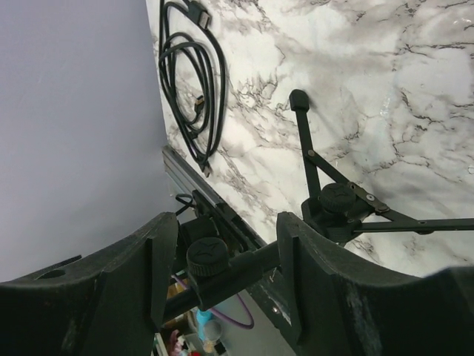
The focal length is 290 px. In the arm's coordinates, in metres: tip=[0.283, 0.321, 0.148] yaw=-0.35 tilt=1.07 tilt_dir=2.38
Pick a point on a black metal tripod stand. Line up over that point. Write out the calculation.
Black metal tripod stand: pixel (335, 209)
Spot straight below the gripper: (388, 158)
Gap right in the image ~ 0.010 m, after correcting for the viewing angle (in raw pixels, the point is left of the landing spot)
Gap up in the image ~ -0.016 m
Image right, in the arm's axes = (cos(yaw), sin(yaw)) = (cos(-0.35), sin(-0.35)) = (0.939, -0.343)
Image up, in the arm's axes = (-sin(yaw), cos(yaw)) = (0.343, 0.939)
Move = gap right * image right + gap up * image up = 0.010 * (0.939, -0.343) + (-0.016) * (0.343, 0.939) = (0.004, -0.018) m
New position = tip + move = (0.283, 0.321) + (0.004, -0.018) = (0.287, 0.303) m
Distance to move = sqrt(0.004**2 + (-0.018)**2) = 0.018 m
Already lined up (within 0.02 m)? 0.018 < 0.02, so yes
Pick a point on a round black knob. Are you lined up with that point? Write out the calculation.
Round black knob: pixel (208, 255)
Spot straight below the gripper: (388, 158)
Gap right in the image ~ 0.003 m
Gap up in the image ~ -0.017 m
Image right, in the arm's axes = (cos(yaw), sin(yaw)) = (cos(-0.35), sin(-0.35)) = (0.939, -0.343)
Image up, in the arm's axes = (-sin(yaw), cos(yaw)) = (0.343, 0.939)
Move = gap right * image right + gap up * image up = 0.003 * (0.939, -0.343) + (-0.017) * (0.343, 0.939) = (-0.003, -0.017) m
New position = tip + move = (0.283, 0.321) + (-0.003, -0.017) = (0.280, 0.304) m
Distance to move = sqrt((-0.003)**2 + (-0.017)**2) = 0.017 m
Lined up (within 0.02 m)? 0.017 < 0.02, so yes
